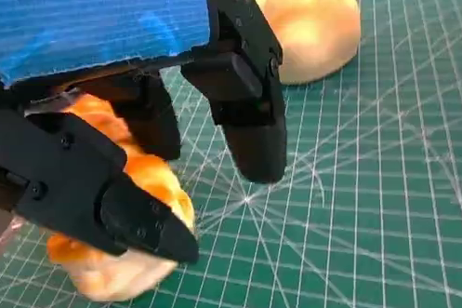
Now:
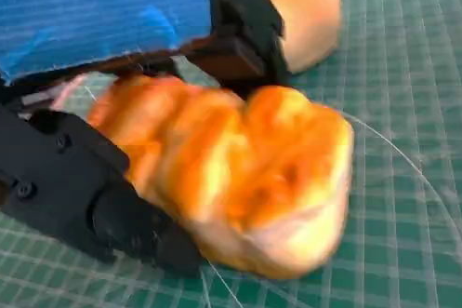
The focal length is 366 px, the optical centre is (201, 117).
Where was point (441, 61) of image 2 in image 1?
[440, 55]
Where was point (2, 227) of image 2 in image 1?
hidden
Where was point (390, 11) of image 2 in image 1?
[396, 12]
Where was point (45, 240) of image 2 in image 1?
hidden
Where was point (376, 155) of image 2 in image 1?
[387, 132]
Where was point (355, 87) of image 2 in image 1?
[367, 77]
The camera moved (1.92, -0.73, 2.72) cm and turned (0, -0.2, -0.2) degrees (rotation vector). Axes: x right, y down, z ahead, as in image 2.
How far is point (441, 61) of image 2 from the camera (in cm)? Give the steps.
Same point in image 1: (440, 55)
Lens distortion: small
Without the rotation = (440, 55) rotated by (0, 0.2, 0.2) degrees = (442, 56)
Disparity in y = 56 - 61 = -5 px, too small to triangulate
Estimated depth ≈ 16.0 cm
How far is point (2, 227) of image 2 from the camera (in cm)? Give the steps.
Same point in image 1: hidden, so can't triangulate
Estimated depth ≈ 16.8 cm
